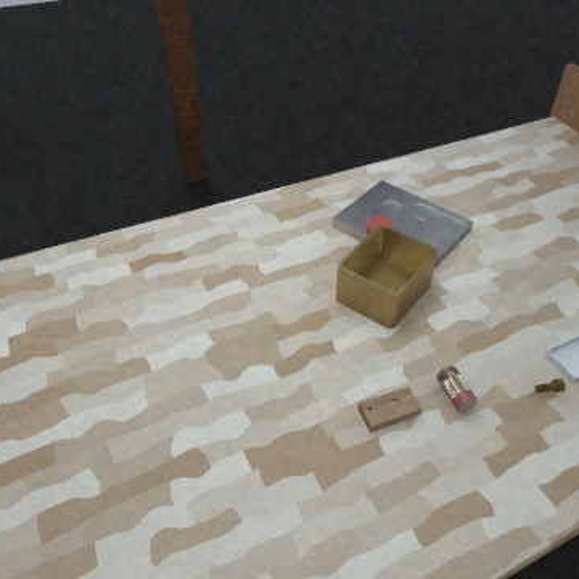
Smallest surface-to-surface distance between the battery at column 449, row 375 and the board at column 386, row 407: 0.046 m
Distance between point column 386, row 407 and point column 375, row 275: 0.281 m
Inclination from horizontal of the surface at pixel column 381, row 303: 90°
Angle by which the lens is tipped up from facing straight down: 45°
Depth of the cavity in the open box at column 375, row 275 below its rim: 0.071 m
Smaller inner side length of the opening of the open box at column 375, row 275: 0.105 m
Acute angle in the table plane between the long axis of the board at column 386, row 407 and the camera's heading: 71°
